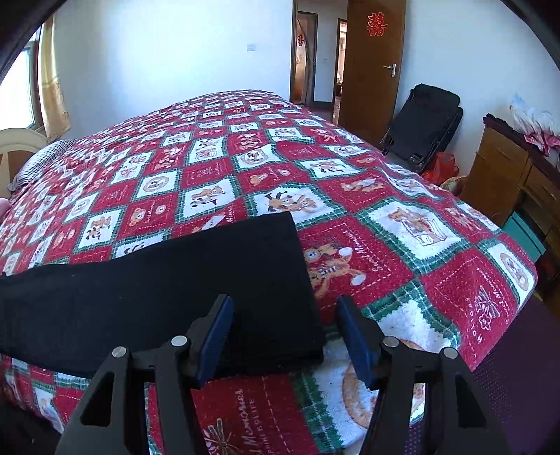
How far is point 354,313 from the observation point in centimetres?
8.9

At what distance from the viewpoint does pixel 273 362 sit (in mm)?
92

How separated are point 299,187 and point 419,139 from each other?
175.0cm

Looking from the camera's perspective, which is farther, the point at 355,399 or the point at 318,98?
the point at 318,98

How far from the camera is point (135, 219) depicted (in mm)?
270

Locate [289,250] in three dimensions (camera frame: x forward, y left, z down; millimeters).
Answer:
(145, -6, 15)

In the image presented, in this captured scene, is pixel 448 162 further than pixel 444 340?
Yes

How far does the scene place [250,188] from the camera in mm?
291

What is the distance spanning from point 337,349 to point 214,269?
94 millimetres

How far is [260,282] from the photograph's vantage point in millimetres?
128

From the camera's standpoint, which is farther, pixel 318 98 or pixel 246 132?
pixel 318 98

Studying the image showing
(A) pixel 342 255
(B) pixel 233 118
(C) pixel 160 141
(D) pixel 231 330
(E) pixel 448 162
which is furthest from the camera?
(E) pixel 448 162

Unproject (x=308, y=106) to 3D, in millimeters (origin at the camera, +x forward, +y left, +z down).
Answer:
(3643, -523, -2307)

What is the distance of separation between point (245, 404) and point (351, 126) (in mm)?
2938

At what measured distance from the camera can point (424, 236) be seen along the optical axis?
0.150 m

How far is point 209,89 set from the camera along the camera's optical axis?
186.8cm

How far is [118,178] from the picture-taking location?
382mm

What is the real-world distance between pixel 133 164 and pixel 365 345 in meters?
0.563

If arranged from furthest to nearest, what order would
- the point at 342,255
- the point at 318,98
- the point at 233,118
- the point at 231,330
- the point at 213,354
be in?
the point at 318,98
the point at 233,118
the point at 342,255
the point at 231,330
the point at 213,354

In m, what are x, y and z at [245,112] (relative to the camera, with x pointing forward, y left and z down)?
(0.704, 0.127, -0.418)

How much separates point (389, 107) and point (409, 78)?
42.2 centimetres

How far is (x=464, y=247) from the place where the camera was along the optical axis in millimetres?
138

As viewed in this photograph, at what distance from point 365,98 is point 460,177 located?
156.3 cm
